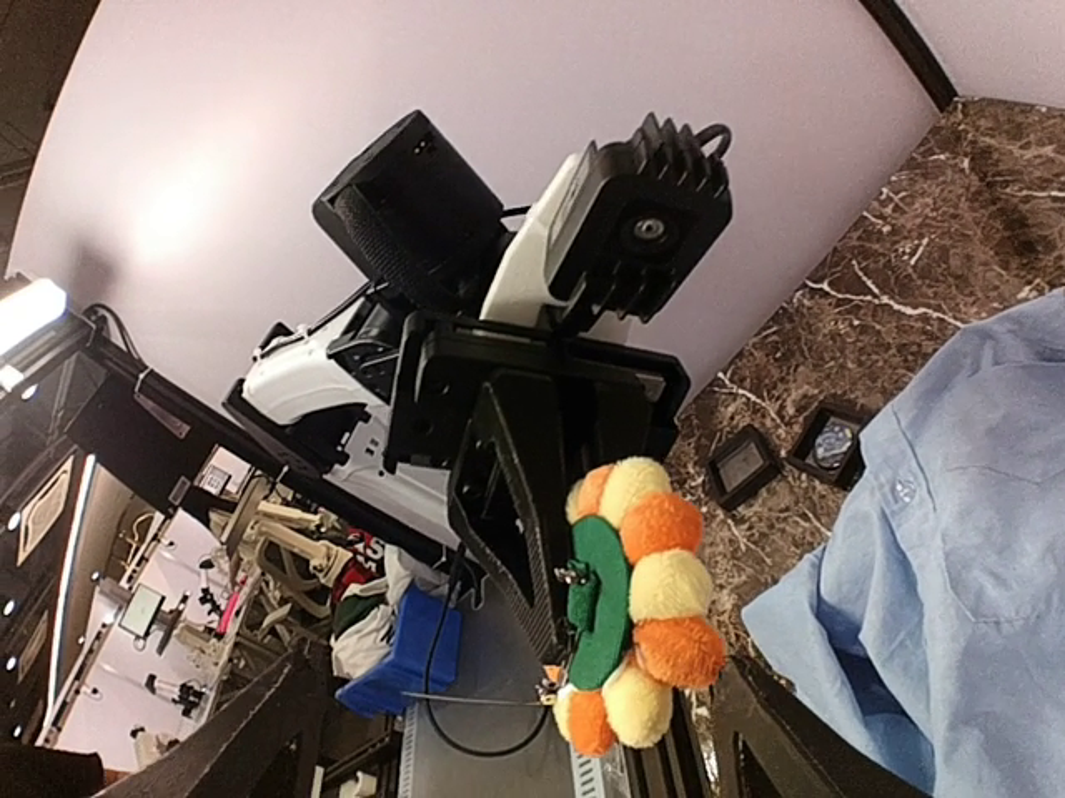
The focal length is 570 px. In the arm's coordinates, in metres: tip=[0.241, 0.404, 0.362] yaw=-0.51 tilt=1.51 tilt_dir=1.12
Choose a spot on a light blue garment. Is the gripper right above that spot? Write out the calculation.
Light blue garment: pixel (926, 602)
Where the gripper would land: (616, 727)
Error right in the image ≈ 0.054 m
Error up in the image ≈ 0.082 m
Image right, in the arm's axes = (cos(yaw), sin(yaw)) = (cos(-0.51), sin(-0.51)) = (0.873, -0.488)
Image up, in the arm's axes = (-sin(yaw), cos(yaw)) = (0.488, 0.873)
Move = error right × image right + error up × image up = 0.054 × (0.873, -0.488) + 0.082 × (0.488, 0.873) = (0.087, 0.045) m
Target = tip + move = (0.241, 0.404) + (0.087, 0.045) = (0.328, 0.449) m
Length of the move = √(0.087² + 0.045²) = 0.098 m
Lined up (within 0.02 m)? 0.098 ≥ 0.02, so no
